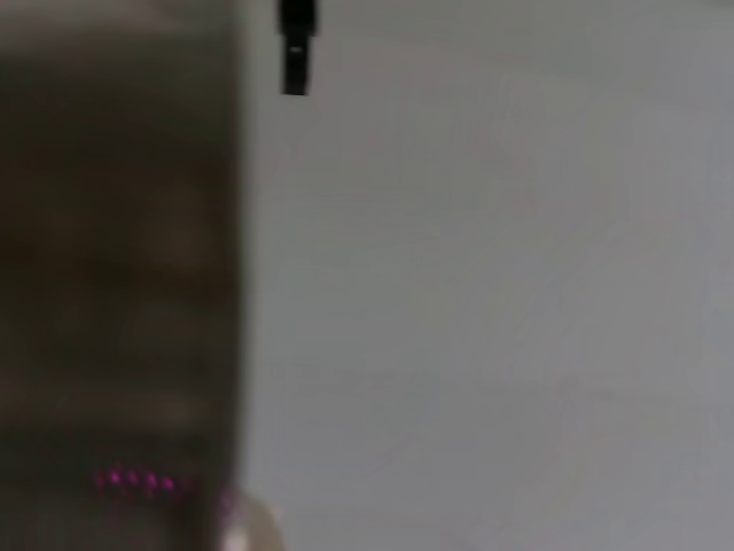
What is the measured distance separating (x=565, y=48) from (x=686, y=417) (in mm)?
200

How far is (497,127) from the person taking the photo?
0.337 metres

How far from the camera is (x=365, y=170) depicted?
1.053ft

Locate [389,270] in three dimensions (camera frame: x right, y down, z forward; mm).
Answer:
(7, -3, 327)

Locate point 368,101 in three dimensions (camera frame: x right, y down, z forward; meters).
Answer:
(-0.003, -0.081, 0.320)

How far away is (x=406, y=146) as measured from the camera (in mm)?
325

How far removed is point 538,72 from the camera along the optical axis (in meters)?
0.340

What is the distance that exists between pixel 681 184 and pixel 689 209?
1.4 cm

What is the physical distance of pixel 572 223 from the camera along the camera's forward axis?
349 millimetres

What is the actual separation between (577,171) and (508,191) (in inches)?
1.50

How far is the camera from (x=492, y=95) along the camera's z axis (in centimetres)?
33.5

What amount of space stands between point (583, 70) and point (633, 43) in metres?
0.031

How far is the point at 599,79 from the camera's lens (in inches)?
13.68

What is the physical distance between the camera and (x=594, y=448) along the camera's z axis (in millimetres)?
359
